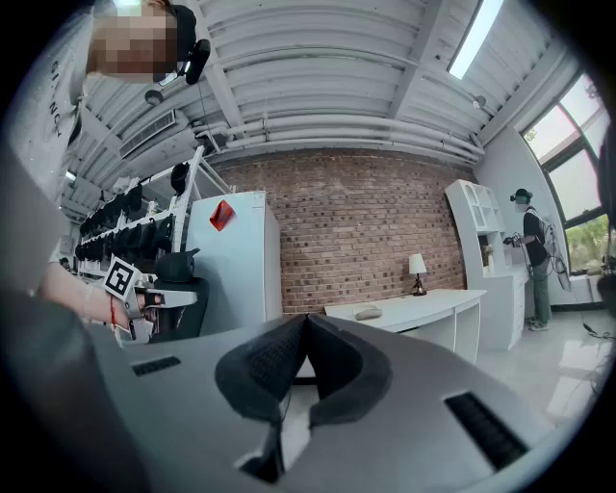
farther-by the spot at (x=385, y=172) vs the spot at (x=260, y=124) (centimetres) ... 31
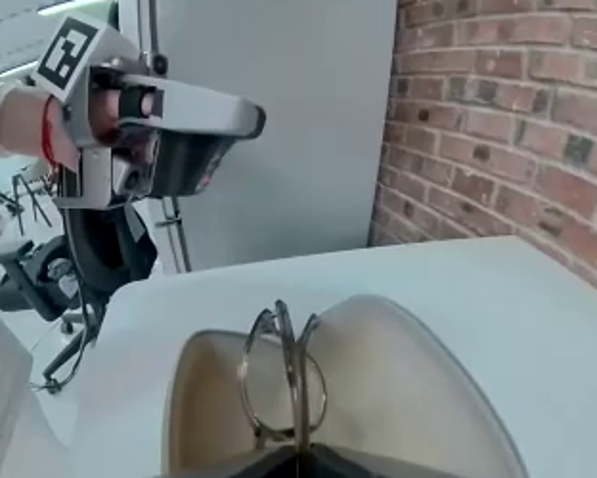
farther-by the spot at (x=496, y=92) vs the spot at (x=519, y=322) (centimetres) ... 21
